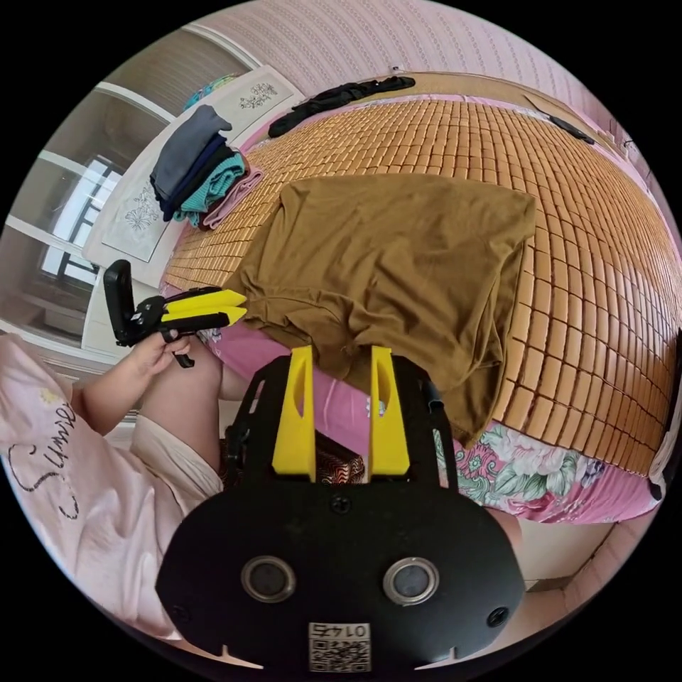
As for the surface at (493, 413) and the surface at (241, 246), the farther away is the surface at (241, 246).
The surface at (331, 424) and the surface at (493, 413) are 18.5 cm apart.
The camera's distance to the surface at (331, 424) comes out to 24.0 cm.
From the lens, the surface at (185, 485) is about 25.0 cm away.
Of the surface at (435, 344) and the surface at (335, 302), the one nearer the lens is the surface at (435, 344).
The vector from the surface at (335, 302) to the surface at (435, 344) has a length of 13.0 cm.
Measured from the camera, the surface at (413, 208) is 21.8 cm away.
